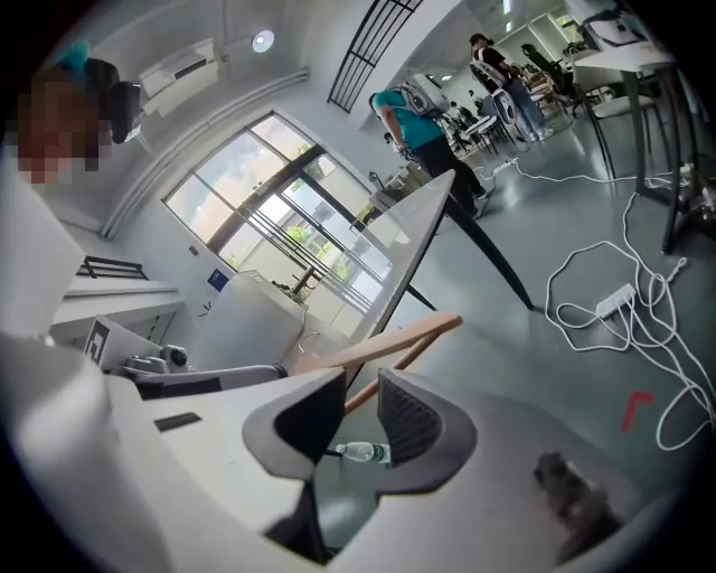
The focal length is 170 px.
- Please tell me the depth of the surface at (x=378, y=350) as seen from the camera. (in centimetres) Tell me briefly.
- About 14.7 cm.
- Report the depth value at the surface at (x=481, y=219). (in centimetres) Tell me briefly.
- The depth is 134.5 cm.
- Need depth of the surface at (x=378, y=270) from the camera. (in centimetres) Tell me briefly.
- 31.1 cm.
